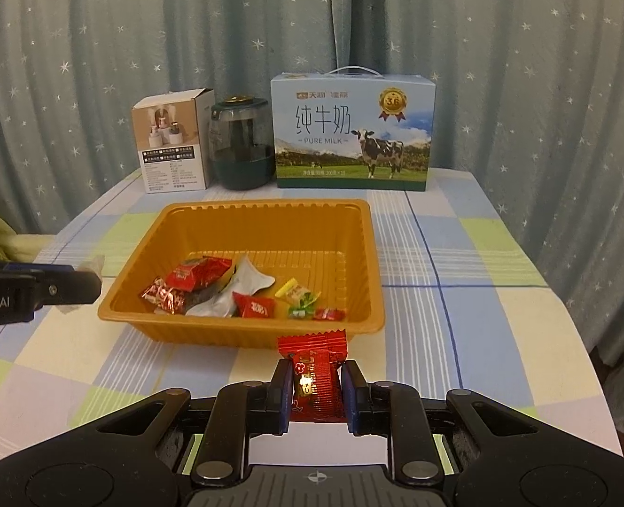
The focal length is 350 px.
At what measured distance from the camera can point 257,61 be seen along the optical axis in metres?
0.769

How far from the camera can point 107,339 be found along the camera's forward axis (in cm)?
35.0

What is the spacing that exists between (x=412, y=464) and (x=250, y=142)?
60.3 centimetres

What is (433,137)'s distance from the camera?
0.764 meters

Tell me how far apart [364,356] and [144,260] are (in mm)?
270

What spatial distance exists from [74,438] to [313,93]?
1.915 ft

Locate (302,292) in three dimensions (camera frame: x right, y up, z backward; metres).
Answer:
(-0.010, -0.043, -0.389)

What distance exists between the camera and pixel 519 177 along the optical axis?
780mm

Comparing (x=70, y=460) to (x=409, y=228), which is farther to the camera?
(x=409, y=228)

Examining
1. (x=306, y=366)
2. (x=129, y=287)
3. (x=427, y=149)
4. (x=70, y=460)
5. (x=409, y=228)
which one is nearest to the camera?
(x=70, y=460)

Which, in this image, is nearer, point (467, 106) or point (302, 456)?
point (302, 456)

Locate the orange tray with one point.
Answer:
[367,246]

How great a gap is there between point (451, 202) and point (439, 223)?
9.0cm

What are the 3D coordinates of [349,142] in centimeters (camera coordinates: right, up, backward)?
(6.4, 19.5, -59.1)

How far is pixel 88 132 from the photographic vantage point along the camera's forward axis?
83.0 centimetres

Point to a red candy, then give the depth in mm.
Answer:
[316,373], 137 mm

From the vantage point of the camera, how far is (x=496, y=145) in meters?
0.754

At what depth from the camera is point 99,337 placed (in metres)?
0.352

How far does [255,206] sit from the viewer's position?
0.447 m
